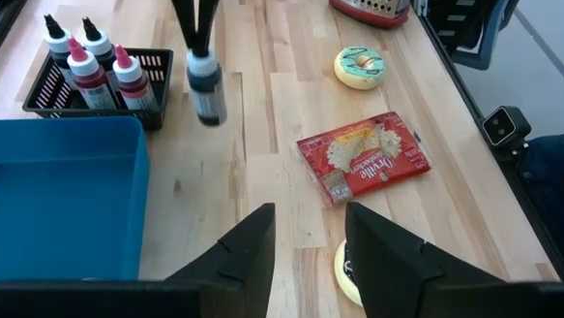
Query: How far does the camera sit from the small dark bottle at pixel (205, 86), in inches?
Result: Approximately 12 inches.
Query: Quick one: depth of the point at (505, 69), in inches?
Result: I'd estimate 78 inches.
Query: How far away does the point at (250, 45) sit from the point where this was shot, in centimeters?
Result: Depth: 53 centimeters.
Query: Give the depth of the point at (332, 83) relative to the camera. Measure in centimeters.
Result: 50 centimeters.
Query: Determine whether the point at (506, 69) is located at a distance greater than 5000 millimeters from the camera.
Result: No
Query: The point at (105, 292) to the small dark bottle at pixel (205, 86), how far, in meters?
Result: Close to 0.28 meters.
